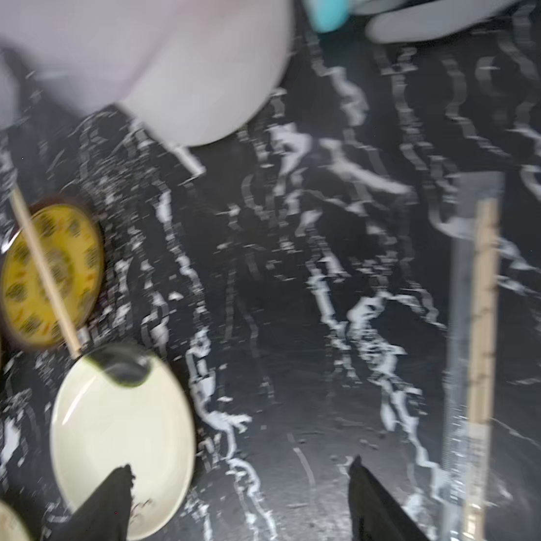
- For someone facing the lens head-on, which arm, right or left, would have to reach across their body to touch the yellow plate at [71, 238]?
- left
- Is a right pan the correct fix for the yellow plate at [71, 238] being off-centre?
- no
